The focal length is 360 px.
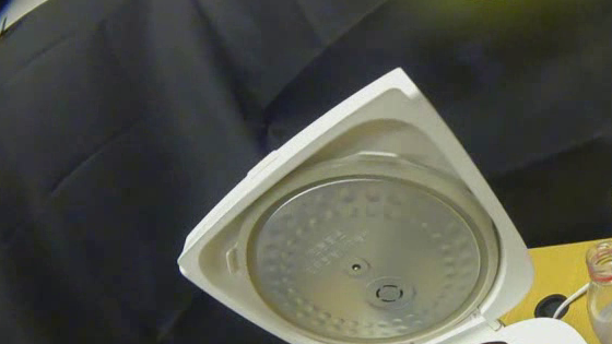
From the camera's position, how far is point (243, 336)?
2.798 feet

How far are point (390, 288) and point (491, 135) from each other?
0.376 m

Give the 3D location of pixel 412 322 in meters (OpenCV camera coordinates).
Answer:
(0.084, 0.147, 0.270)

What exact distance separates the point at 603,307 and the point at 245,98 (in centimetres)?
72.3

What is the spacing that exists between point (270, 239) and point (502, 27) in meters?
0.433

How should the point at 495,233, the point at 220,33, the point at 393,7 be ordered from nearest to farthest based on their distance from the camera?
the point at 495,233 → the point at 393,7 → the point at 220,33

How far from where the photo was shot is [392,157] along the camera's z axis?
0.205 m

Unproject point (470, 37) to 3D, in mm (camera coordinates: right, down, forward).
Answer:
(215, -232, 446)

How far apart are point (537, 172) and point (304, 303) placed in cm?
44.8

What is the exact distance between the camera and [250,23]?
2.194 feet

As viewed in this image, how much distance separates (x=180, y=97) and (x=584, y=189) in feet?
2.832

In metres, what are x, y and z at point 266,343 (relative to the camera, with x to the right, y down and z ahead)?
(-0.146, 0.498, 0.859)

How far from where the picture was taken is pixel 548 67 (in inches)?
15.34

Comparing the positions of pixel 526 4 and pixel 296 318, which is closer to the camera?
pixel 296 318

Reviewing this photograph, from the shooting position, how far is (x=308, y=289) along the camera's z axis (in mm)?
265

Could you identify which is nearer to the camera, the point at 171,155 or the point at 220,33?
the point at 220,33

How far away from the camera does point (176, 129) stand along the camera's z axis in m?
0.824

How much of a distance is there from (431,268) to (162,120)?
798mm

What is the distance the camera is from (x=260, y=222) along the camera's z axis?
0.240m

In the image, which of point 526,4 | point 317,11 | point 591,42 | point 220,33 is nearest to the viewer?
point 591,42

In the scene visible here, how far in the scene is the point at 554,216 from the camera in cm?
49.9

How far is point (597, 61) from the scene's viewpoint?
33.4 centimetres

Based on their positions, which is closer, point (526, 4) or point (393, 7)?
point (526, 4)
